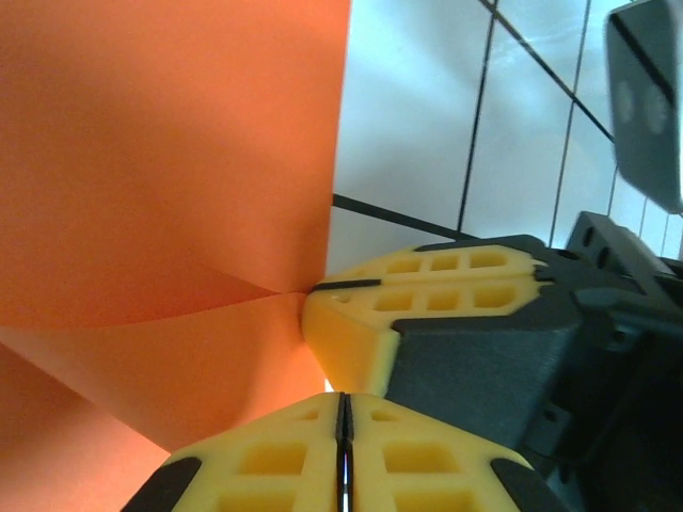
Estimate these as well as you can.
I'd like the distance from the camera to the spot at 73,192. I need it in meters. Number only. 0.086
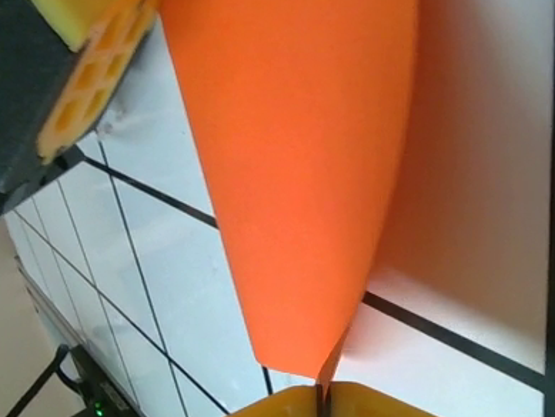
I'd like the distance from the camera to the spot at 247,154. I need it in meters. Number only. 0.136
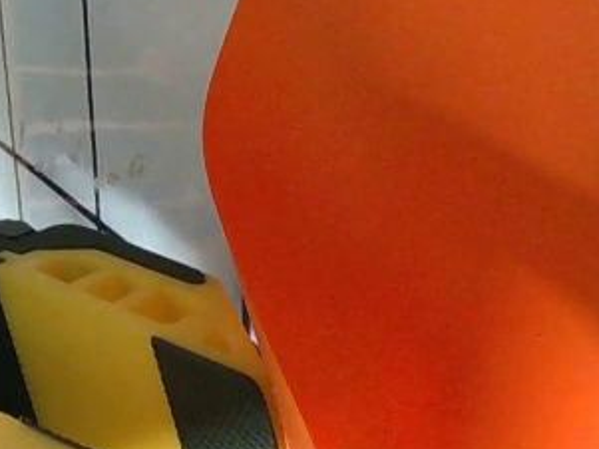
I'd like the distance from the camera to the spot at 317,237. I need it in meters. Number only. 0.164
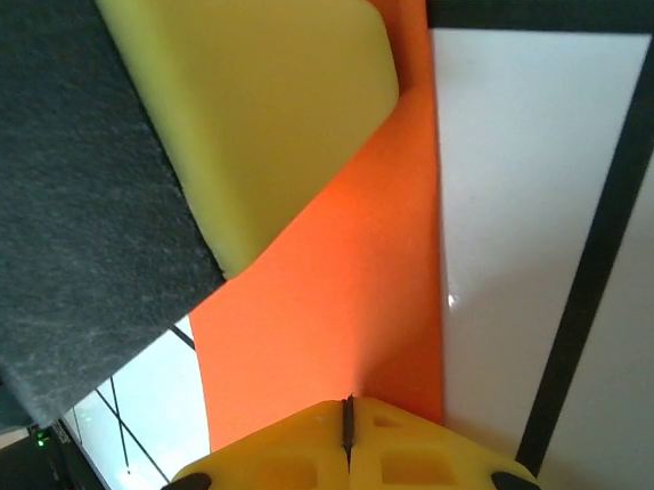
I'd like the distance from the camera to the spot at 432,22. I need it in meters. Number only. 0.066
